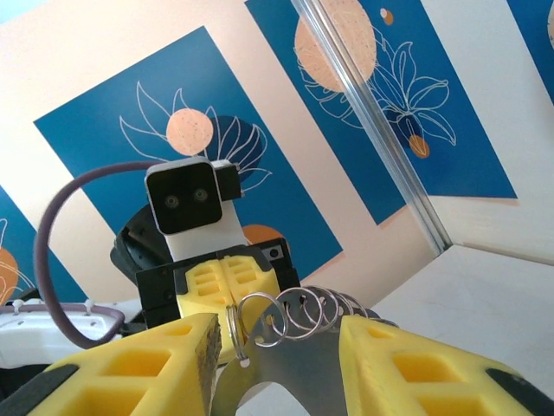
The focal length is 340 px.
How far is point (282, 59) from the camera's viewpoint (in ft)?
2.594

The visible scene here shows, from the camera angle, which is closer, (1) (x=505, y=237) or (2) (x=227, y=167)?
(2) (x=227, y=167)

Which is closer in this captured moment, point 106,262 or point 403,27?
point 403,27

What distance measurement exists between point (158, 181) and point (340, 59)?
0.715m

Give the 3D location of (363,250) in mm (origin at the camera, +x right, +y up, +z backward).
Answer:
(223, -105, -855)

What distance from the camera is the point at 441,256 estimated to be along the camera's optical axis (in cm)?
81.9

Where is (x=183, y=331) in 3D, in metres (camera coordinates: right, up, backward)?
(-0.022, -0.029, -0.080)

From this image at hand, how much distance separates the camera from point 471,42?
20.04 inches

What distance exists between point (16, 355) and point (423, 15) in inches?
28.60

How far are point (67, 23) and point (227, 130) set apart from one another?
38.7 centimetres

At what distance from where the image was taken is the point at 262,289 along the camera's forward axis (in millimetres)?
161

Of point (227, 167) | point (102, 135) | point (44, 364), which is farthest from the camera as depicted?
point (102, 135)

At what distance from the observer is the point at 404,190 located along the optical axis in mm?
861

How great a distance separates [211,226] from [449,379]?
17.7 cm

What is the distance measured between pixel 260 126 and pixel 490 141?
46.0 centimetres

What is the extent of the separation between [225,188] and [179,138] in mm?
577

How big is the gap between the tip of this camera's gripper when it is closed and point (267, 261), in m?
0.094

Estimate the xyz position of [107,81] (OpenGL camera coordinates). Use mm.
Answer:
(-355, 267, -715)

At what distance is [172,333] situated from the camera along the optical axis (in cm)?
7.8

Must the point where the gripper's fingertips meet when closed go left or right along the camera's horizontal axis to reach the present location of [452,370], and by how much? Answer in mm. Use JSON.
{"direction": "right", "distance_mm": 32}

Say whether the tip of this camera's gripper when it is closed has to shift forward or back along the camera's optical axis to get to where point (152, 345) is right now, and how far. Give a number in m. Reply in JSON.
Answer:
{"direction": "back", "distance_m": 0.022}

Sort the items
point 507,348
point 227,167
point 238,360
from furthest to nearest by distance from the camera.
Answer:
point 507,348
point 227,167
point 238,360

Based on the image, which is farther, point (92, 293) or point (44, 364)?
point (92, 293)

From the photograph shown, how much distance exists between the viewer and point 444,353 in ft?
0.228

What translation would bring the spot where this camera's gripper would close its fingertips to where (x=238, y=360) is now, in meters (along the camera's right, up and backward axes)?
(-0.016, -0.028, -0.043)

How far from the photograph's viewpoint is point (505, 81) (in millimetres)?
496

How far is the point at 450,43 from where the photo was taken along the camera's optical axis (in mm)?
541
